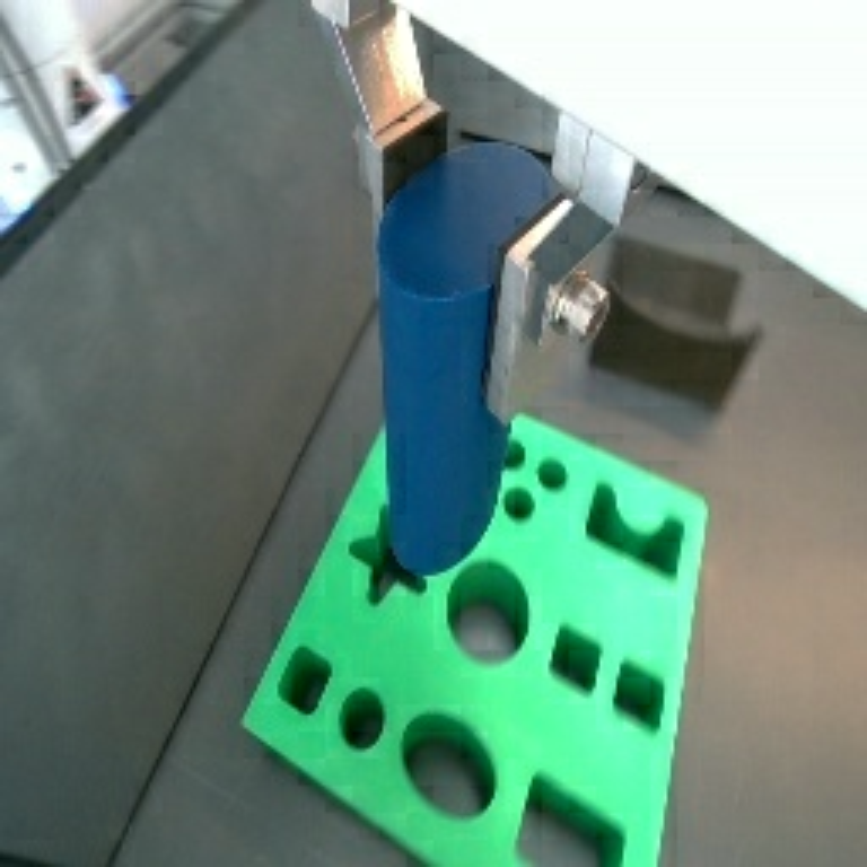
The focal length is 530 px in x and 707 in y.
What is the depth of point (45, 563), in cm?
31.1
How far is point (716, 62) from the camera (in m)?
0.063
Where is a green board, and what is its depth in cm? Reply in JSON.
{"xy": [587, 560], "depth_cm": 35.0}
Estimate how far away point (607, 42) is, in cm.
7.2
